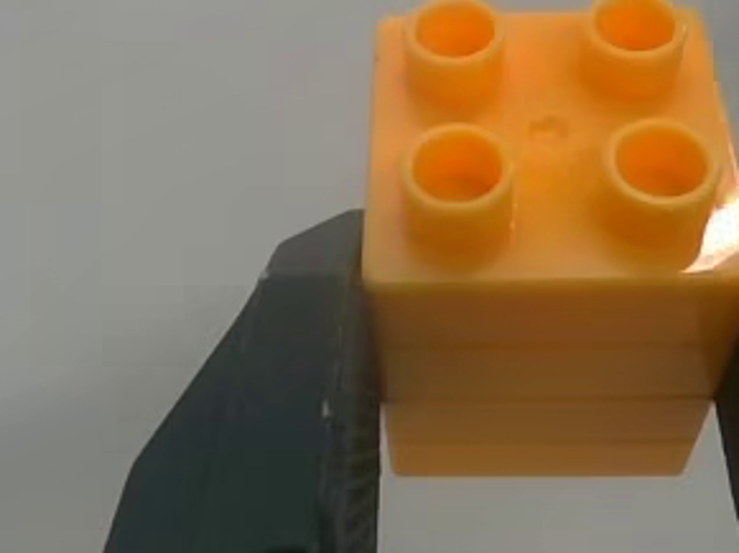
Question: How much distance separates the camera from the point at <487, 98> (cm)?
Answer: 8.9cm.

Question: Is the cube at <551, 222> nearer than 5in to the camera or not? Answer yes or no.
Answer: Yes.

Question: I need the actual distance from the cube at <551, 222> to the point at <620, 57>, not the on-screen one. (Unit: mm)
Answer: 16mm.

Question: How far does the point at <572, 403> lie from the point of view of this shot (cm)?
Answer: 9.4cm.

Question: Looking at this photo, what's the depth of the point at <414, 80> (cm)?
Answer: 8.9cm.

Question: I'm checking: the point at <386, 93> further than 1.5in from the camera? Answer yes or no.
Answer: Yes.

